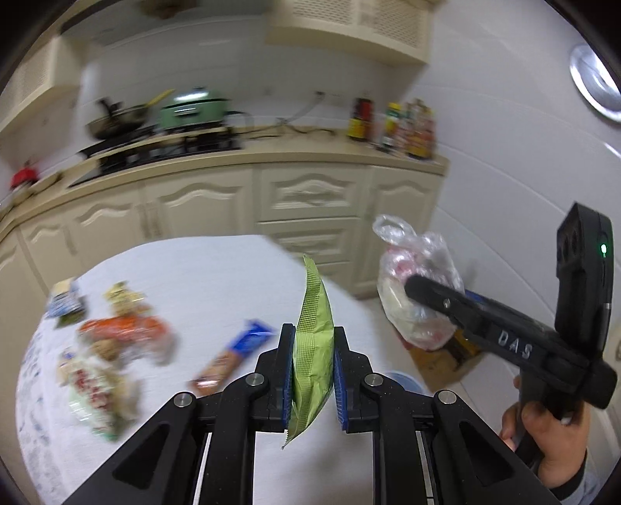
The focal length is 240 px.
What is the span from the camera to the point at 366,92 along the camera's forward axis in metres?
1.139

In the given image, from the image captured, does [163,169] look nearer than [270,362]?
No

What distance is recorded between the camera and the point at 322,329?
4.29 inches

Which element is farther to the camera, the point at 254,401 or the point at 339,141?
the point at 339,141

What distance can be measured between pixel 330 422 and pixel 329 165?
811mm

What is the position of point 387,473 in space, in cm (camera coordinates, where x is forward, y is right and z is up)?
(4.1, 1.8, -4.6)

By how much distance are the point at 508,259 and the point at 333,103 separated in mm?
1176

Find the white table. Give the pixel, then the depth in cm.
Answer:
(202, 279), 38.8 cm

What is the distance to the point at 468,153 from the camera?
780mm

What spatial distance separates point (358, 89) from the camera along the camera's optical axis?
1123mm

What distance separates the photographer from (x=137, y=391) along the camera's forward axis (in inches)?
8.59

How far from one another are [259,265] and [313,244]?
25.04 inches

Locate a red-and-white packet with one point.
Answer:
(97,392)

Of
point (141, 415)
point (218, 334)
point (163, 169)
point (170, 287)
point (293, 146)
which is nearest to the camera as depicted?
point (141, 415)

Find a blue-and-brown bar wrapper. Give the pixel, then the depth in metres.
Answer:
(229, 357), 0.278 metres

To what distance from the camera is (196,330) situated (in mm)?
313

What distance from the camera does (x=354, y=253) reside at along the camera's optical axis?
1.141m

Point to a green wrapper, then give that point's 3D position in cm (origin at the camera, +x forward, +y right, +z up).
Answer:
(313, 330), at (10.8, 0.2, -2.5)

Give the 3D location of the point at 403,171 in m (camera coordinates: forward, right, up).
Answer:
(0.911, 0.385, 0.419)

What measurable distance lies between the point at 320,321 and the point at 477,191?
1014 mm

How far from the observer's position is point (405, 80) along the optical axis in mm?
983

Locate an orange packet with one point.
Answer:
(124,330)
